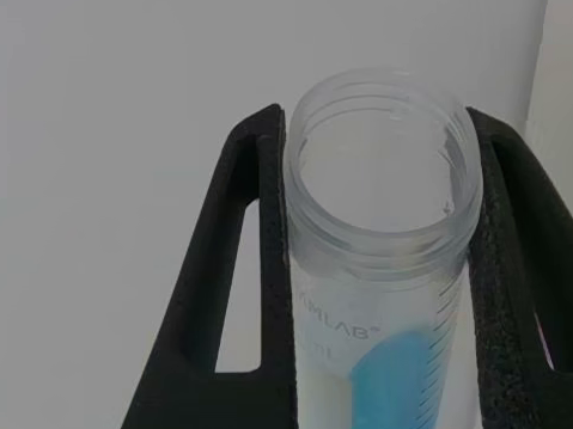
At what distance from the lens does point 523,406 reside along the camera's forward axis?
0.08 m

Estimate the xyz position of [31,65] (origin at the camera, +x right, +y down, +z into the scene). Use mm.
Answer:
(-110, -65, 332)

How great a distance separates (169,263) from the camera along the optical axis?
348 millimetres

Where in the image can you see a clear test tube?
(382, 240)

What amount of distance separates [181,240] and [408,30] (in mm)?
154

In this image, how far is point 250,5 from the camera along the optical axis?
1.179ft

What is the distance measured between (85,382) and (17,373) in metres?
0.03

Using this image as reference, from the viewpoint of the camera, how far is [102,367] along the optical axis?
1.115 feet

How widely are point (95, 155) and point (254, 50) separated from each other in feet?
0.29

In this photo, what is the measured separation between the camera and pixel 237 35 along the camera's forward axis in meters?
0.36

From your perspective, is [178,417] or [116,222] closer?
[178,417]

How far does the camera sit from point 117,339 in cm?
34.2

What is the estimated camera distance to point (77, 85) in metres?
0.34

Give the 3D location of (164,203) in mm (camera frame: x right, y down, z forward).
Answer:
(-54, -5, 348)

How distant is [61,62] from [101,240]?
80mm

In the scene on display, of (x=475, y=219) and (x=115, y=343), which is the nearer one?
(x=475, y=219)

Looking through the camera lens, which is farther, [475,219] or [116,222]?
[116,222]

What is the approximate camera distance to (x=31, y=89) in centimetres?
33.2
